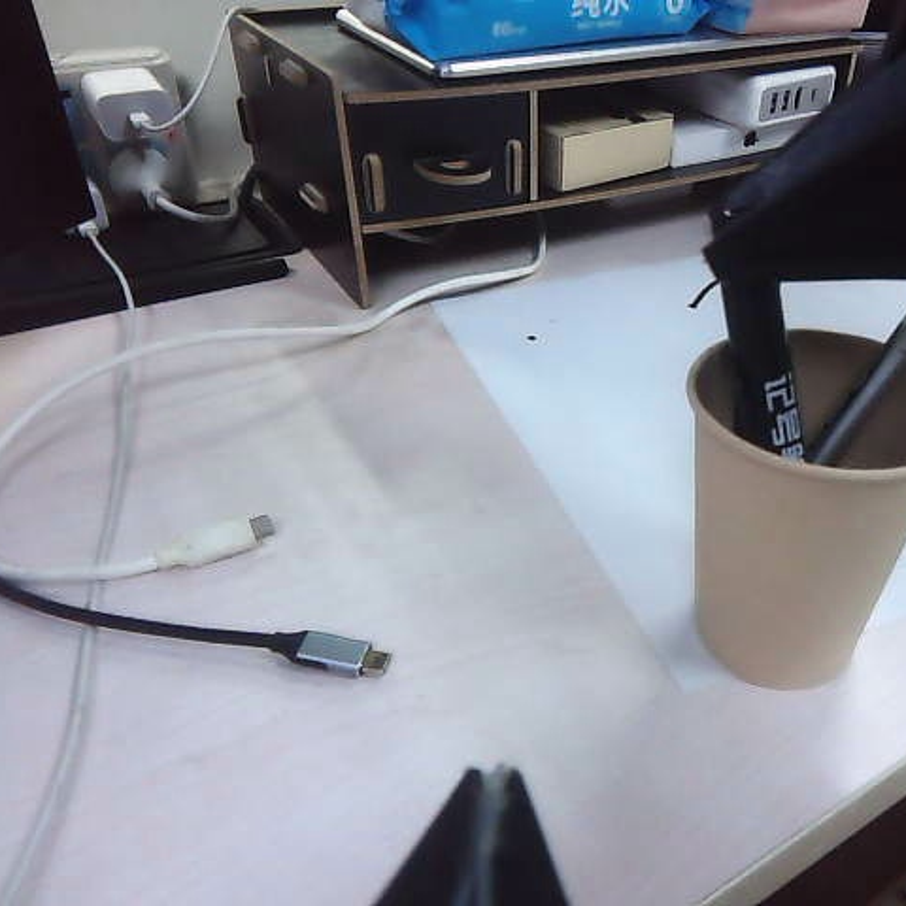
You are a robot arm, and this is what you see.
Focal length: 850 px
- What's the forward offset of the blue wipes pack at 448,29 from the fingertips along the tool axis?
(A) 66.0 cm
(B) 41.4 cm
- (B)
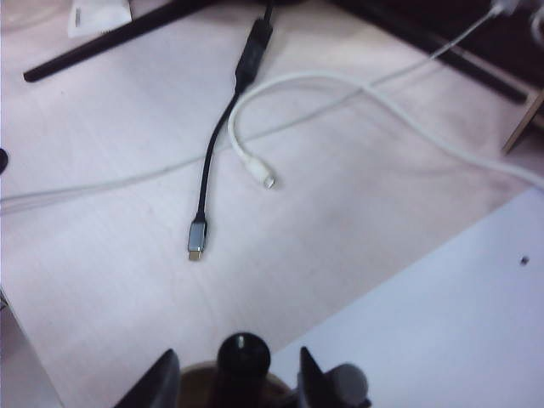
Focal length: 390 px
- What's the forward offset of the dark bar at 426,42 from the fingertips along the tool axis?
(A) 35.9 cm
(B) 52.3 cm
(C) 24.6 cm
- (A)
